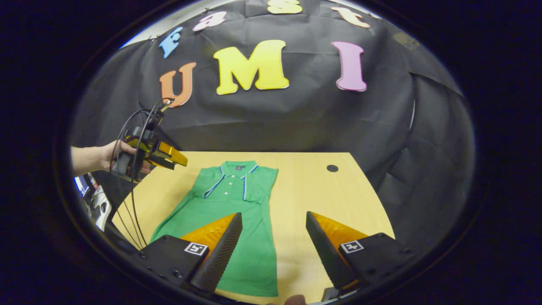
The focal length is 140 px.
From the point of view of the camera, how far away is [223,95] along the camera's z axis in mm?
561

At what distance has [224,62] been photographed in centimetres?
46.6

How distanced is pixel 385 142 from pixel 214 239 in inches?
33.78

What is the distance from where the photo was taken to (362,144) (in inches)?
23.86

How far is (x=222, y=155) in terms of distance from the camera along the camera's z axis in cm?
70.8

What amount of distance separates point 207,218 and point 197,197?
118 mm

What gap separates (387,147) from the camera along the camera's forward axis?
57.3 cm

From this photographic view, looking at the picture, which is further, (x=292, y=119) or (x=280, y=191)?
(x=292, y=119)

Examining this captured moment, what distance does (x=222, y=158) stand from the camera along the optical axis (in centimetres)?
67.4

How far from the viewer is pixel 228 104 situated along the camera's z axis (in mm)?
587

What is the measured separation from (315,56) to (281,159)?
570mm

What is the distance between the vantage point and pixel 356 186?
0.43m

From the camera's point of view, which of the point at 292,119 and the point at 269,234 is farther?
the point at 292,119

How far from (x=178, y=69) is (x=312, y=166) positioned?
92.5cm

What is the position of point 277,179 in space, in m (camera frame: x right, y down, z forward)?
(0.022, 0.100, 0.510)

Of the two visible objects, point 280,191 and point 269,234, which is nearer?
point 269,234

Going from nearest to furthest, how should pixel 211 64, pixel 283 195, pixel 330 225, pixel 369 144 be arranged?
pixel 330 225
pixel 283 195
pixel 211 64
pixel 369 144

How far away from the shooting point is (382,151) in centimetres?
59.5

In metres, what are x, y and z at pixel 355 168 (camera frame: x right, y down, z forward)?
(0.380, 0.062, 0.529)

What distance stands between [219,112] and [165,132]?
457 mm

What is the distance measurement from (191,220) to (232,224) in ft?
1.09

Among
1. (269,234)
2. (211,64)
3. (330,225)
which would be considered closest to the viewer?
(330,225)

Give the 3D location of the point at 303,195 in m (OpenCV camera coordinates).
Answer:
(0.106, 0.146, 0.425)
